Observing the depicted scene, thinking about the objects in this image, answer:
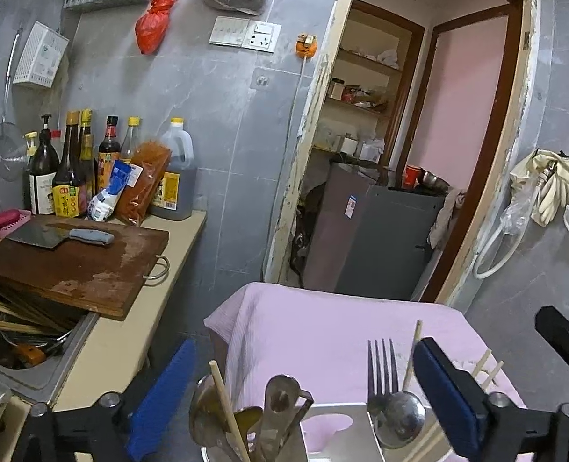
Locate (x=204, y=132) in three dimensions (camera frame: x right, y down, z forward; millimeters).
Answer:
(-213, -261, 712)

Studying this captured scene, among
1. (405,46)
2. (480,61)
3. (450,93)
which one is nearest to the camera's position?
(480,61)

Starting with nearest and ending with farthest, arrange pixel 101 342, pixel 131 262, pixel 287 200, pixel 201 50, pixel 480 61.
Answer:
pixel 101 342 → pixel 131 262 → pixel 201 50 → pixel 287 200 → pixel 480 61

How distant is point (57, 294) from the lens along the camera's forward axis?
0.32 m

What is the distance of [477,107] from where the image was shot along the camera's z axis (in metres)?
1.13

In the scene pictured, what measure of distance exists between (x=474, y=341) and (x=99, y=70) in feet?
3.81

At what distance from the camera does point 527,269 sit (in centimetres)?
73.8

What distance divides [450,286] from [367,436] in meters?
1.03

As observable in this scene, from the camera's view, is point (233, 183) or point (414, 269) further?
point (414, 269)

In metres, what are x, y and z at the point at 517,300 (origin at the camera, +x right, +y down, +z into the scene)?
(0.828, 0.226, 0.754)

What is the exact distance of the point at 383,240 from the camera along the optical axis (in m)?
1.29

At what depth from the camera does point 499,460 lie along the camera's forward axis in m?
0.04

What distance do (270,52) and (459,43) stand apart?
145.2 cm

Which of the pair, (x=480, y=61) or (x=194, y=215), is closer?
(x=194, y=215)

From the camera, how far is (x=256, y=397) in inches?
11.83

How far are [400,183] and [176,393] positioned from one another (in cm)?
145.6

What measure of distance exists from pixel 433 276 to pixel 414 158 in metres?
0.96

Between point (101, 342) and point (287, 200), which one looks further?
point (287, 200)

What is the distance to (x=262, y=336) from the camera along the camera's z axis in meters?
0.40

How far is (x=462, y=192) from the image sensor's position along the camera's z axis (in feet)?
3.87

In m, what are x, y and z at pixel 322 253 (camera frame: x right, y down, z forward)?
(0.213, 0.127, 1.594)

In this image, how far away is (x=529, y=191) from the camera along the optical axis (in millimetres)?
688

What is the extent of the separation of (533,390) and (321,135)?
6.371ft
